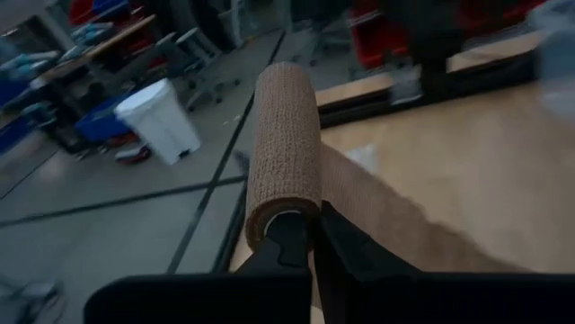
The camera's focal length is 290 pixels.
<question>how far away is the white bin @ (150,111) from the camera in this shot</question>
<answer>~230.4 cm</answer>
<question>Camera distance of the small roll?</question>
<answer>~9.5 cm</answer>
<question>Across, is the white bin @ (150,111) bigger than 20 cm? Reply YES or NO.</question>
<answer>YES</answer>
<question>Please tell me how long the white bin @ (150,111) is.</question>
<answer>~65.1 cm</answer>
